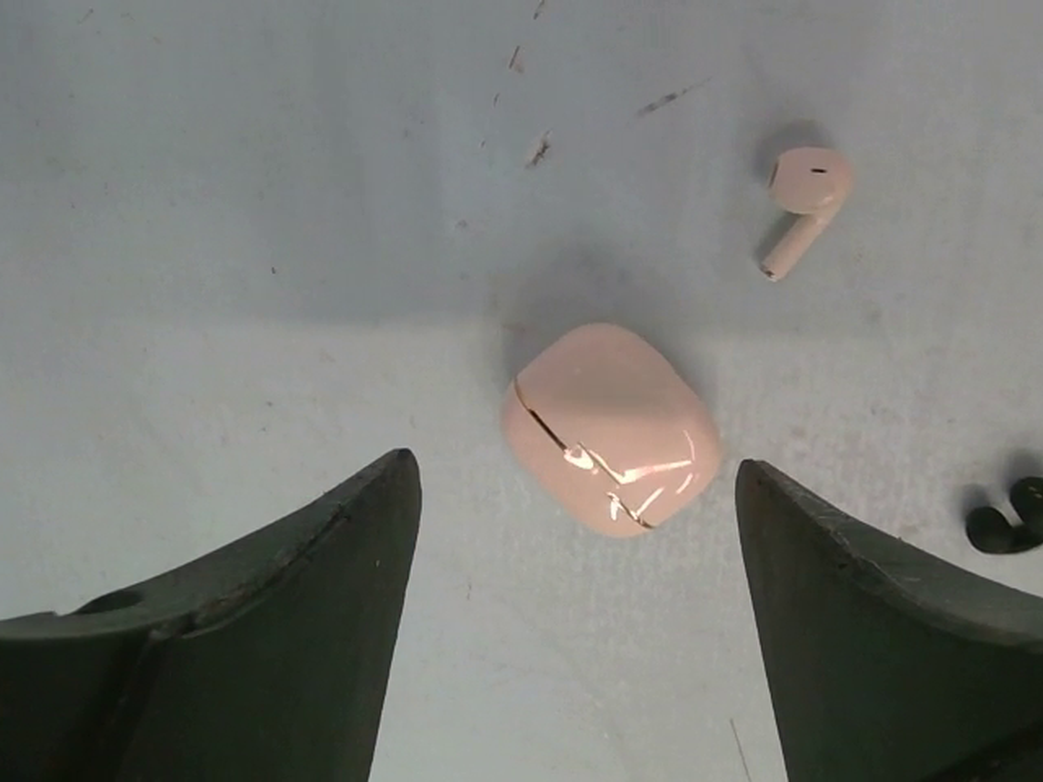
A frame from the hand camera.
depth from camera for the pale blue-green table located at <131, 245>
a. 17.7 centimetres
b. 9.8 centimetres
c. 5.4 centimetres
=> a
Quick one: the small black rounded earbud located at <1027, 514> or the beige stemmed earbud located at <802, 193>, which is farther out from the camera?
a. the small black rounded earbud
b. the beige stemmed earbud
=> a
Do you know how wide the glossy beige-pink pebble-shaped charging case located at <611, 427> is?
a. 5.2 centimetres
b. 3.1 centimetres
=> a
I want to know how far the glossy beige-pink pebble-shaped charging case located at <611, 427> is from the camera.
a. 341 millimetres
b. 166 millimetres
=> b
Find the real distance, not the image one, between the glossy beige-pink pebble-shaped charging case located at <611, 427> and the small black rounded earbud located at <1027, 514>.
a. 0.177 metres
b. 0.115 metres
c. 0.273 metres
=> b
